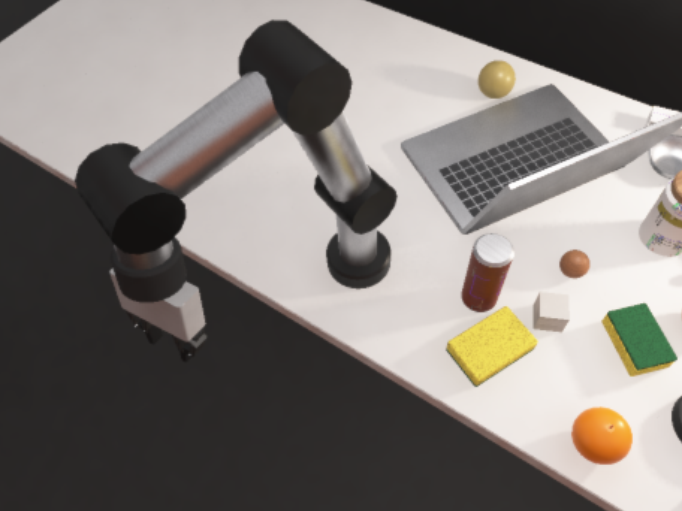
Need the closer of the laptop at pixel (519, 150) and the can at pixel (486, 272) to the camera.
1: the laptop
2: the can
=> 2
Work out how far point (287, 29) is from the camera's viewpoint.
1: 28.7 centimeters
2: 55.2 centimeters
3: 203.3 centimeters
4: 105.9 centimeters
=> 2
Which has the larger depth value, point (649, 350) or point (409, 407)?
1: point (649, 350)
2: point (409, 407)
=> 2
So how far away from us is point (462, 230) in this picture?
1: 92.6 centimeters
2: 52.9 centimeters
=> 1
